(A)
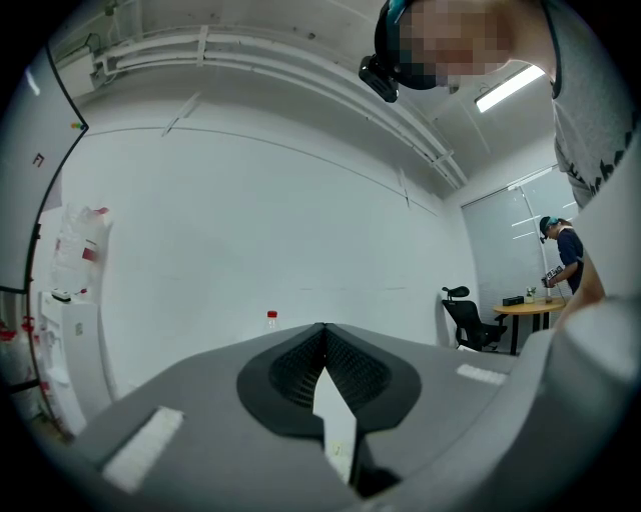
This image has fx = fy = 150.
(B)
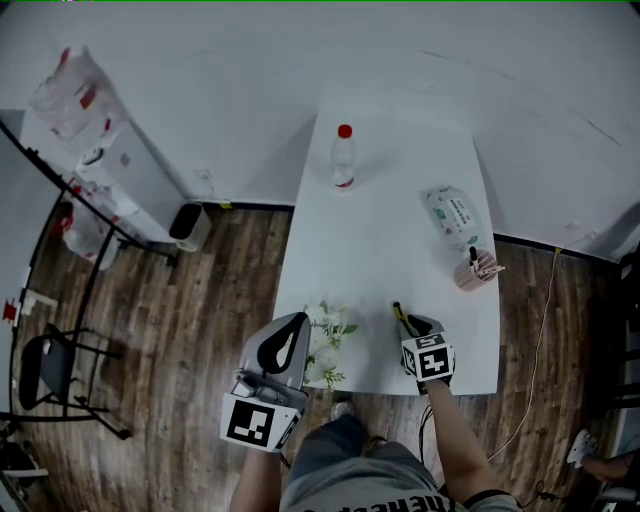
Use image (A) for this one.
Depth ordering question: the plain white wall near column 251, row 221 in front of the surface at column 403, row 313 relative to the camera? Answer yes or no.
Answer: yes
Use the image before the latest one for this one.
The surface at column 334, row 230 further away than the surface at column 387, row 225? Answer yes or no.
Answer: no
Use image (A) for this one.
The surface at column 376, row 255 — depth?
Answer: 117.3 centimeters.
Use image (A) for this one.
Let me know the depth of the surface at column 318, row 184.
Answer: 107.8 centimeters or so.
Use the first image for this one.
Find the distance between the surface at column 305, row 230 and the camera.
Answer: Looks like 95.1 centimeters.
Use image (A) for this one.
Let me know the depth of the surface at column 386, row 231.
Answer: 129.2 centimeters or so.
